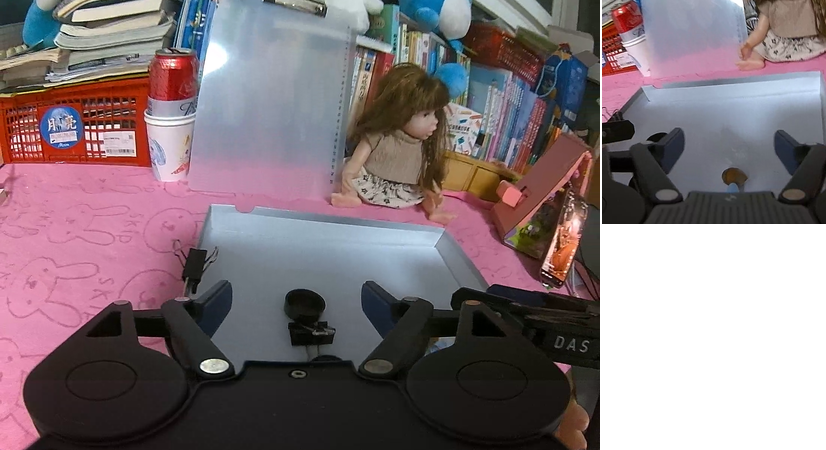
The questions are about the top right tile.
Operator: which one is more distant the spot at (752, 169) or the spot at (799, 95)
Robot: The spot at (799, 95)
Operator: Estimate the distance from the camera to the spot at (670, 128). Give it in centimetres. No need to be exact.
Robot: 31 centimetres
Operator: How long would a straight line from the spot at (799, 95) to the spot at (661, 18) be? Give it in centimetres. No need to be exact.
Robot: 33 centimetres
